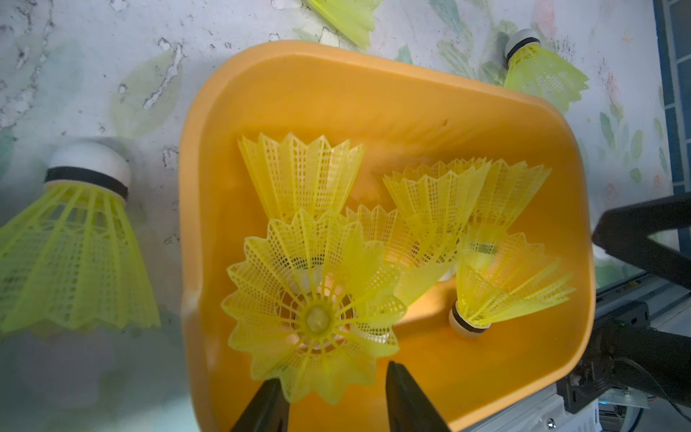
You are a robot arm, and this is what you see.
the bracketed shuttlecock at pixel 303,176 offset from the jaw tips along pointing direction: 2 inches.
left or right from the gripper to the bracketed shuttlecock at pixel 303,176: Left.
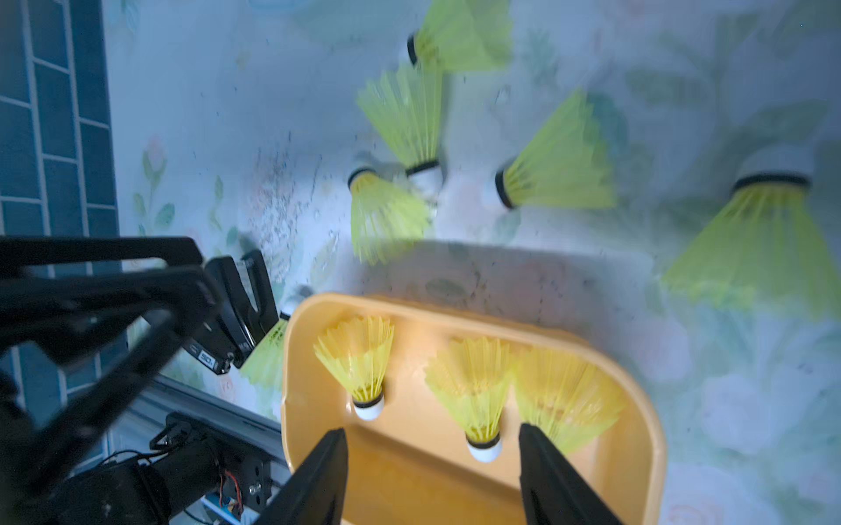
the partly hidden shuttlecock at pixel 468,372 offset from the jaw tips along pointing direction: 4 inches.
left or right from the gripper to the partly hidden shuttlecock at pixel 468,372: Right.
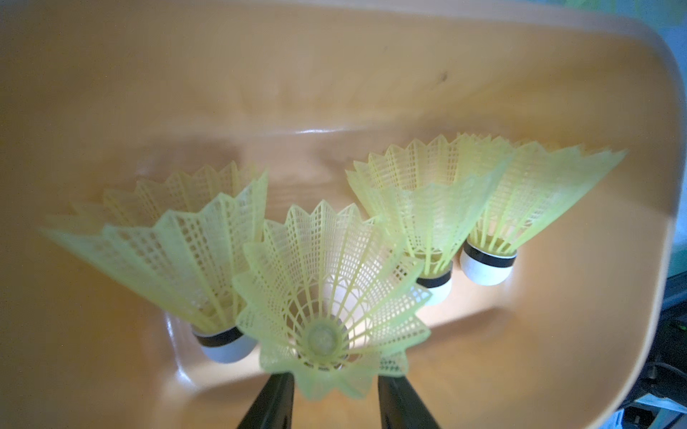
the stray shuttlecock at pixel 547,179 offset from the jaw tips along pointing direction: 2 inches.
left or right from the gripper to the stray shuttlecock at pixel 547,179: Right.
